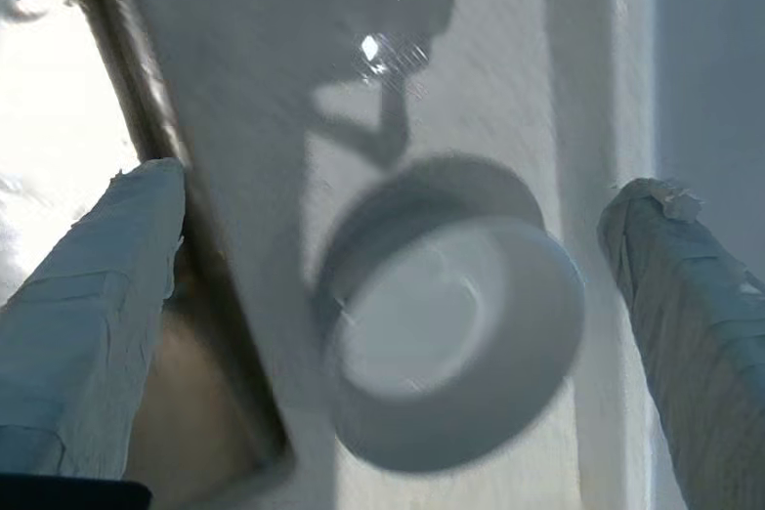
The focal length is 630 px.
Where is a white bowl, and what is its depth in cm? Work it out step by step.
Location: (454, 336)
Edges: (325, 365), (583, 321)
Size in pixels = √((583 − 325)² + (365 − 321)²) = 262 px
Physical size ≈ 12.6 cm
Distance from the camera = focal length × physical size ÷ size in pixels = 630 × 12.6 ÷ 262 = 30.3 cm
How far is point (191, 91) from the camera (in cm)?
23.9
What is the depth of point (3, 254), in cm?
42.1
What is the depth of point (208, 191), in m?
0.26
